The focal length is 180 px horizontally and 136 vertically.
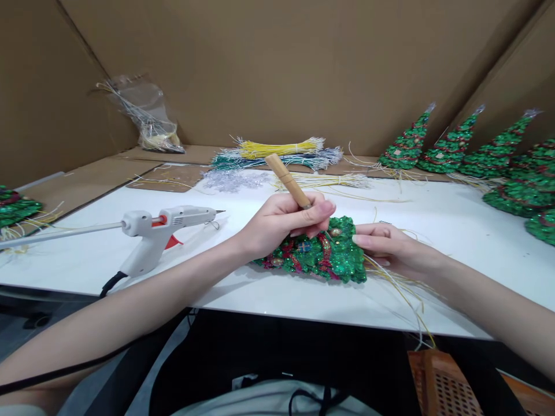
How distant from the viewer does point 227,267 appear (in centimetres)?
17.7

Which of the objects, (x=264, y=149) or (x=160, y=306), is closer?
(x=160, y=306)

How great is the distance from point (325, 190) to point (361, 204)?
0.297 feet

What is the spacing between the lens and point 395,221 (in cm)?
31.7

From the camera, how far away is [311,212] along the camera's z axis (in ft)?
0.53

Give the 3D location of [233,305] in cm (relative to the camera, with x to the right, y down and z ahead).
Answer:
(-4.9, 14.7, 20.9)

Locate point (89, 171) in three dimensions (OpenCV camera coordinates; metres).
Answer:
(-0.470, -0.122, 0.489)

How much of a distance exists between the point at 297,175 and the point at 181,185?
26.8cm

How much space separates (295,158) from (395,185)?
274 millimetres

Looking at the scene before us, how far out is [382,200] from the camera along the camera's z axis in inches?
14.87

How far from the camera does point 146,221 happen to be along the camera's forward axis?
208 millimetres

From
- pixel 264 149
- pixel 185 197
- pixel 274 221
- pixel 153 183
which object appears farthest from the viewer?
pixel 264 149

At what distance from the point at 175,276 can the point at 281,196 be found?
138 millimetres

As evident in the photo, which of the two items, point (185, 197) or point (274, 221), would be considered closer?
point (274, 221)

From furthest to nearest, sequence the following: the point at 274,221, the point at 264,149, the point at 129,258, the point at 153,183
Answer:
the point at 264,149, the point at 153,183, the point at 129,258, the point at 274,221

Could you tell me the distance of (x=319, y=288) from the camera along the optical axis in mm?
220

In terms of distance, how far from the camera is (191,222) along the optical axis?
25.9cm

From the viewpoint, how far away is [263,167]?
0.52 meters

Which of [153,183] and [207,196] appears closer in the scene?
[207,196]

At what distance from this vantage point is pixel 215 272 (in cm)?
17.6

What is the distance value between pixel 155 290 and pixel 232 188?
294mm

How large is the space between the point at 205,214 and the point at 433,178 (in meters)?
0.55

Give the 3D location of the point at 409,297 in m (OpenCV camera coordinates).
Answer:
(0.158, 0.143, 0.205)
